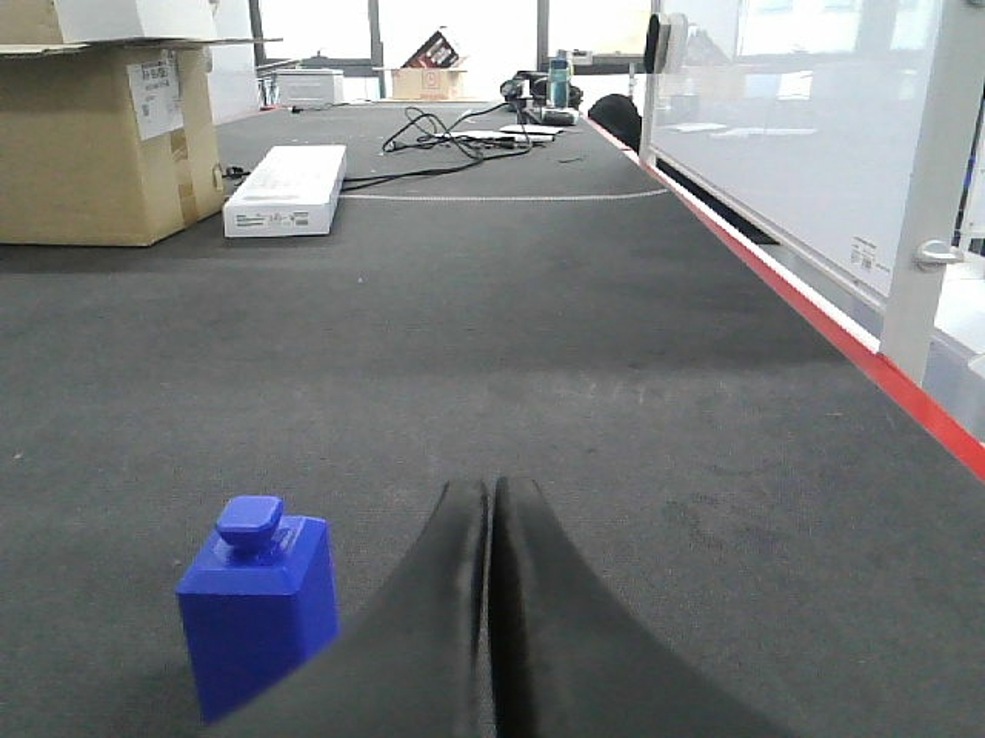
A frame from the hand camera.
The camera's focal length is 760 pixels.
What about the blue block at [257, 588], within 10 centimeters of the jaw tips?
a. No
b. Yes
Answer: a
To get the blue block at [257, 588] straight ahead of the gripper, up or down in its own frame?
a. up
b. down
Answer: b
